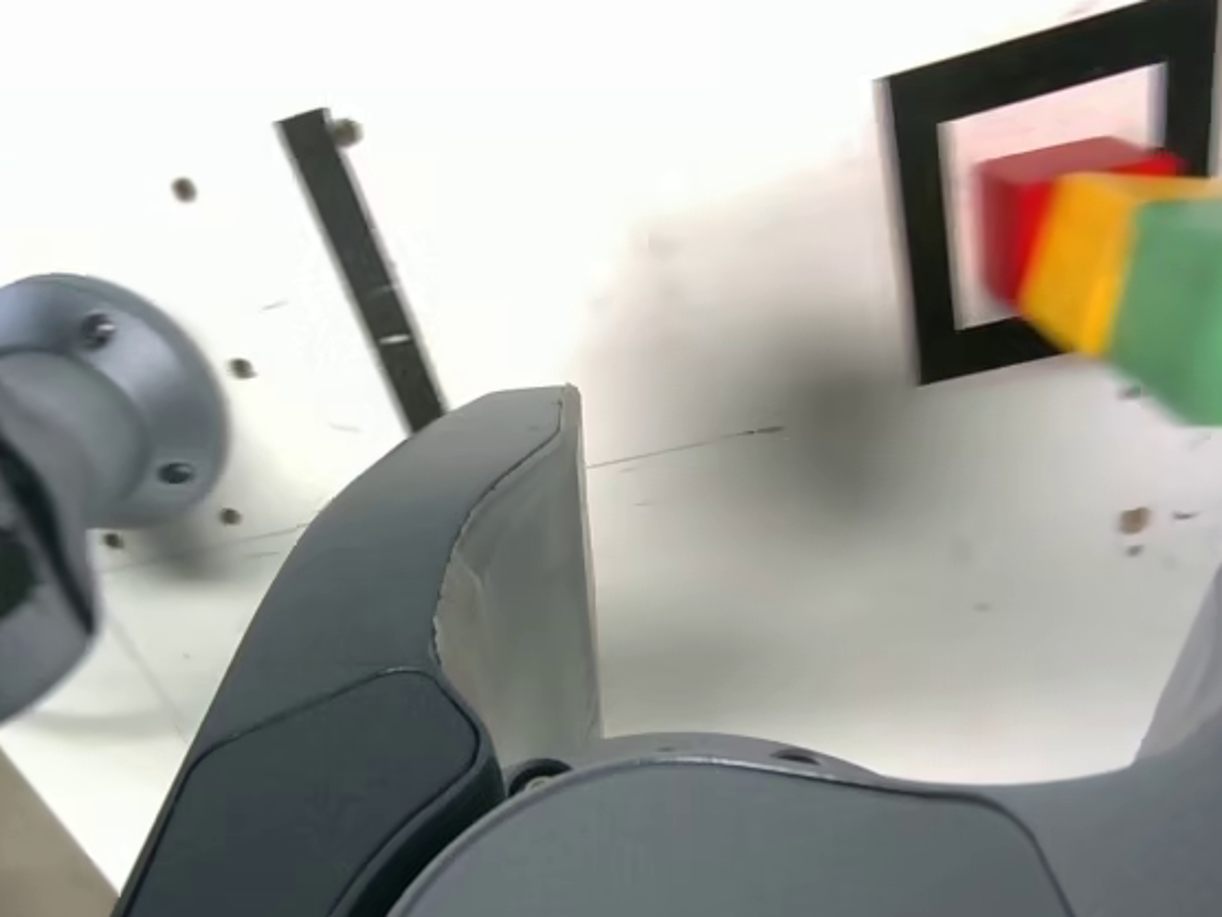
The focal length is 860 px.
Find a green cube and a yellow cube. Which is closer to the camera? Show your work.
Green cube: at (1196, 333), depth ≈ 18.0 cm
Yellow cube: at (1078, 267), depth ≈ 22.5 cm
Depths: 18.0 < 22.5
Closer: green cube
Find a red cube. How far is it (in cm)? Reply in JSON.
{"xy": [1014, 183], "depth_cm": 24.4}
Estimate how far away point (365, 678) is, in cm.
7.4
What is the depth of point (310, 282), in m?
0.310
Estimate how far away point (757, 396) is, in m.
0.318
